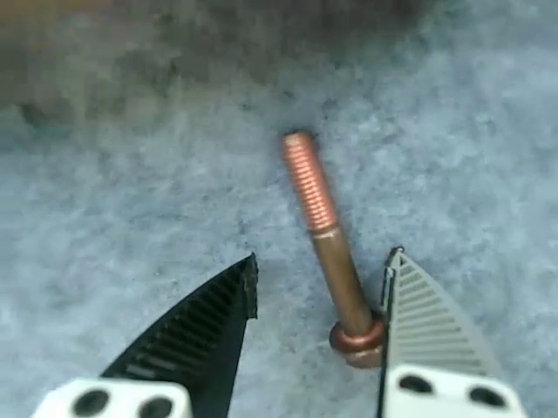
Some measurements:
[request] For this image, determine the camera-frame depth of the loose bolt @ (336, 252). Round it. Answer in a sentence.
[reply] From where the picture was taken, the loose bolt @ (336, 252) is about 12 centimetres away.
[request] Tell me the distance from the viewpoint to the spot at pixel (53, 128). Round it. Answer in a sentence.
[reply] Seen from the camera, the spot at pixel (53, 128) lies at a depth of 11 centimetres.
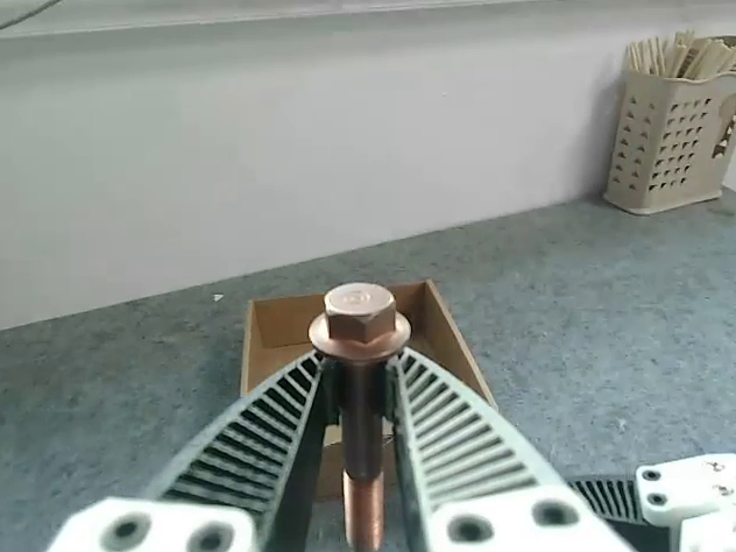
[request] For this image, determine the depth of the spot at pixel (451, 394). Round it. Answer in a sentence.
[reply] From where the picture was taken, the spot at pixel (451, 394) is about 10 centimetres away.
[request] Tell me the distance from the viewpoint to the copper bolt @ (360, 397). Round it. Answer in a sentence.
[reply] Seen from the camera, the copper bolt @ (360, 397) lies at a depth of 11 centimetres.
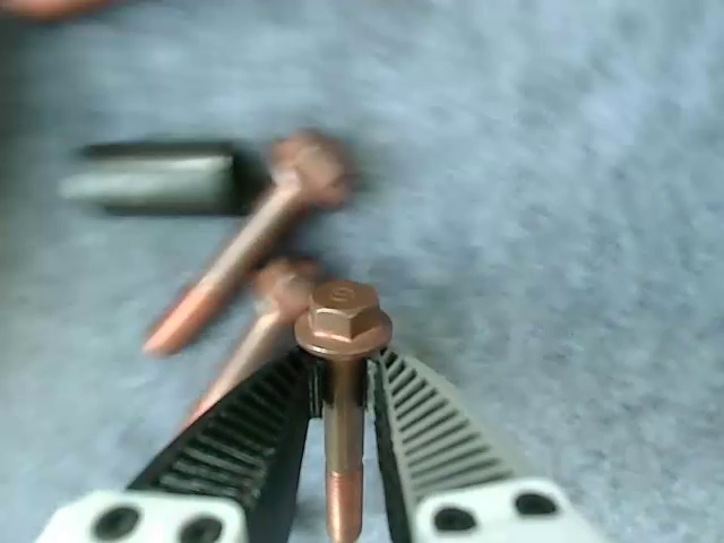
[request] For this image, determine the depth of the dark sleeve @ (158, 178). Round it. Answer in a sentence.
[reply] From where the picture was taken, the dark sleeve @ (158, 178) is about 12 centimetres away.
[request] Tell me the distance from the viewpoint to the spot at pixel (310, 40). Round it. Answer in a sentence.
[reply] Seen from the camera, the spot at pixel (310, 40) lies at a depth of 11 centimetres.
